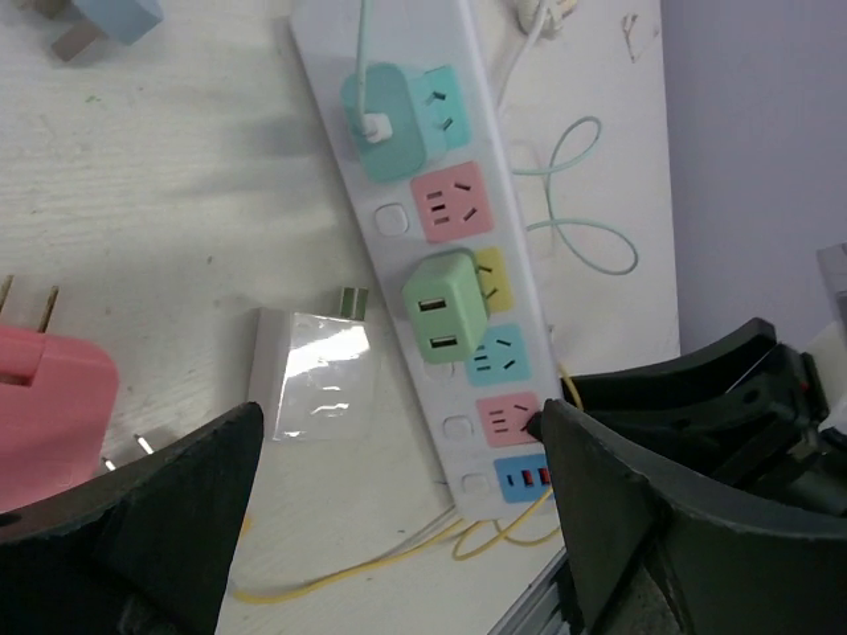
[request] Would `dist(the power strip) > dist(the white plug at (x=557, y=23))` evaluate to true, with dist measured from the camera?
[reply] no
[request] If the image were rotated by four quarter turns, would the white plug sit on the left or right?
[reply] right
